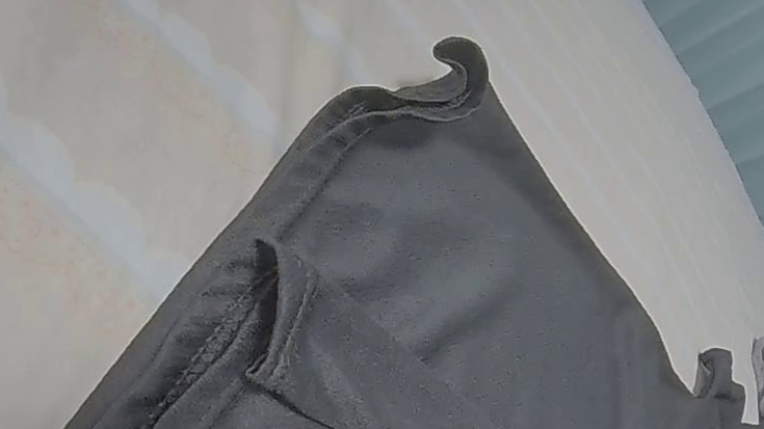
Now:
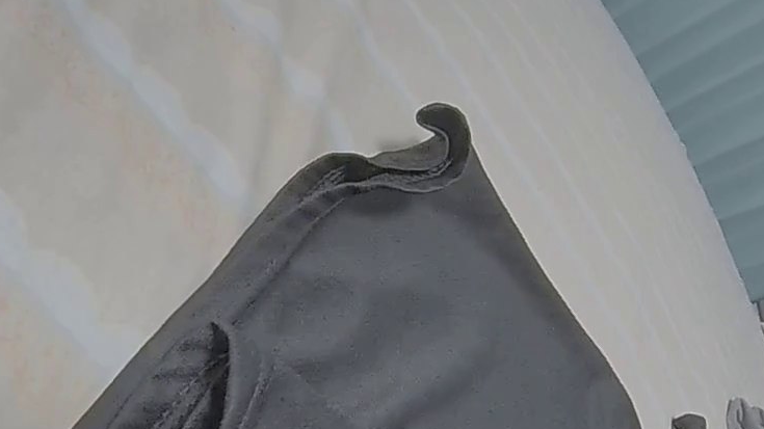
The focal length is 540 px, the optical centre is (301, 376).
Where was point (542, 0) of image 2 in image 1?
out of view
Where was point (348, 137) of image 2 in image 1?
[369, 73]
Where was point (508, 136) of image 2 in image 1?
[521, 74]
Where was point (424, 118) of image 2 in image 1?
[441, 53]
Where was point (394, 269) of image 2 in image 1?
[421, 197]
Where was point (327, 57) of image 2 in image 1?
[341, 1]
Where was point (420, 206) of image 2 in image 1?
[441, 139]
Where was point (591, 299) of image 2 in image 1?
[612, 233]
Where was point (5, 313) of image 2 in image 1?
[58, 238]
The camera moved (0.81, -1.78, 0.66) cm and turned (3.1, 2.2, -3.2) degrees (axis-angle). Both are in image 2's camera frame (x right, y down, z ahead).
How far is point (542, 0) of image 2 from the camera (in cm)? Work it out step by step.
Same point in image 1: out of view, so can't triangulate
Estimated depth ≈ 56.1 cm
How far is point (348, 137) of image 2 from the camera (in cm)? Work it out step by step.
Same point in image 1: (369, 73)
Lens distortion: too large to triangulate
Estimated depth ≈ 23.7 cm
